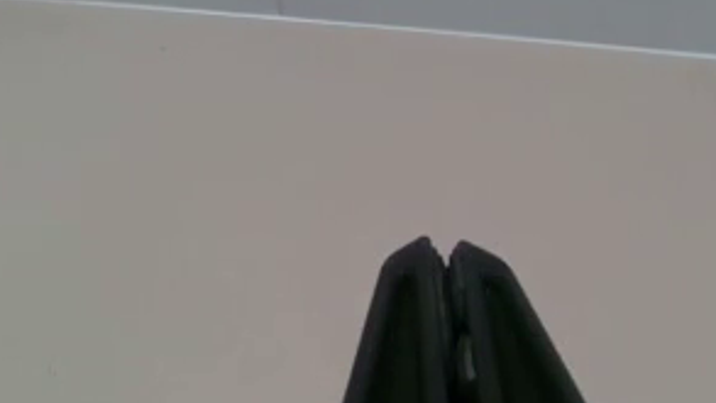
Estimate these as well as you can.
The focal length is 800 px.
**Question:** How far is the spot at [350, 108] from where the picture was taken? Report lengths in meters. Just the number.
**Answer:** 0.569

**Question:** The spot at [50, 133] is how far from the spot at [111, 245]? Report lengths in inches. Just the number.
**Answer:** 4.9

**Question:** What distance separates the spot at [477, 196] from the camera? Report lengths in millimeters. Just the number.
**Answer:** 495

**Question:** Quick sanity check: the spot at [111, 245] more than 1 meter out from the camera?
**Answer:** No

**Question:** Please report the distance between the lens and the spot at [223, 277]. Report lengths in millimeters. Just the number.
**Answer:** 441

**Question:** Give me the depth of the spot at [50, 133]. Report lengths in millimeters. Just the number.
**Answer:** 542

